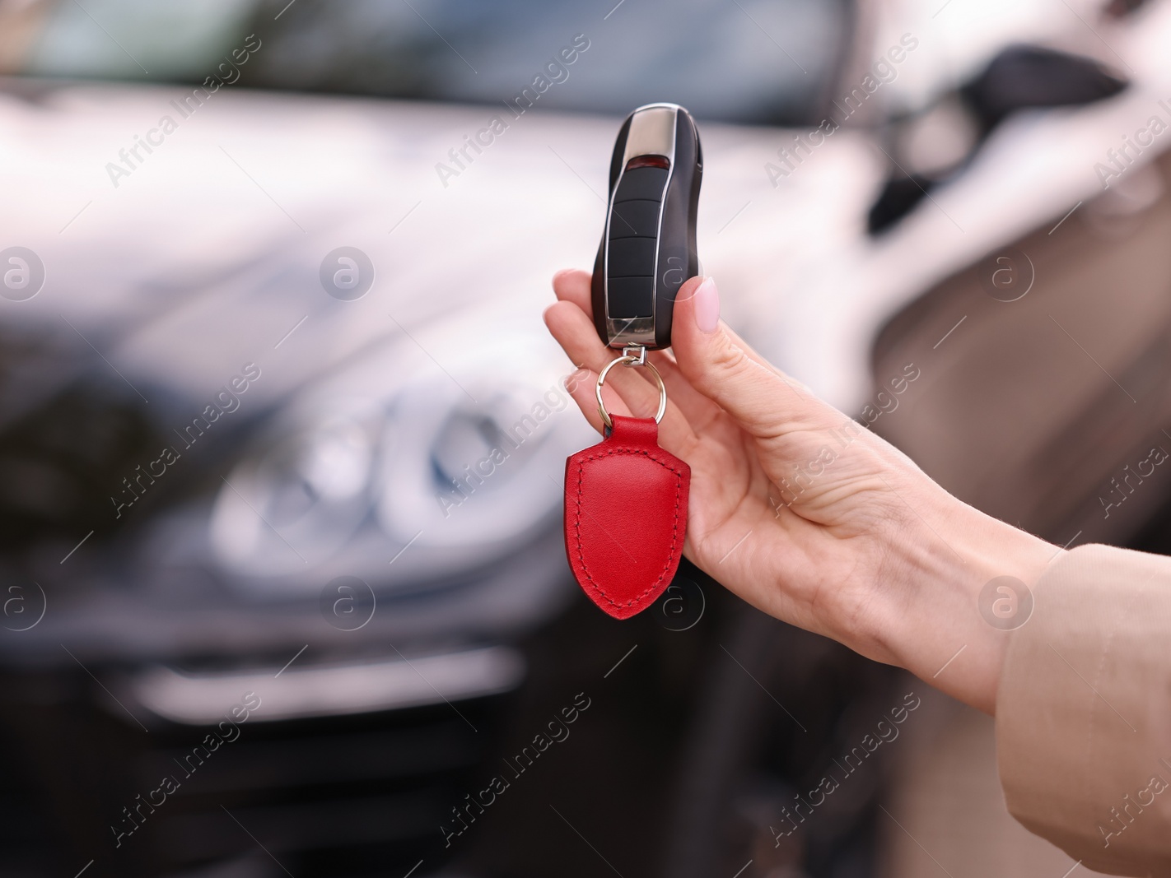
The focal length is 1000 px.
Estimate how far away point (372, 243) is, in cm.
41.5
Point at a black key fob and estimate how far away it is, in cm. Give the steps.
Position in the image: (648, 228)
Edge pixels: (627, 346), (667, 104)
Apparent size = sqrt((667 - 627)^2 + (346 - 104)^2) = 245 px
True size ≈ 7.4 cm
Depth = focal length * true size / apparent size = 1000 * 7.4 / 245 = 30.2 cm
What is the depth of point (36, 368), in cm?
36.9
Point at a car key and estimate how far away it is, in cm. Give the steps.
Position in the image: (637, 322)
Edge pixels: (618, 618), (657, 104)
Apparent size = sqrt((657 - 618)^2 + (618 - 104)^2) = 515 px
True size ≈ 16.0 cm
Depth = focal length * true size / apparent size = 1000 * 16.0 / 515 = 31.1 cm
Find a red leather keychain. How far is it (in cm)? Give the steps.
Position in the image: (626, 508)
Edge pixels: (621, 616), (634, 348)
Apparent size = sqrt((634 - 621)^2 + (616 - 348)^2) = 268 px
True size ≈ 8.4 cm
Depth = focal length * true size / apparent size = 1000 * 8.4 / 268 = 31.3 cm
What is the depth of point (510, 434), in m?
0.38
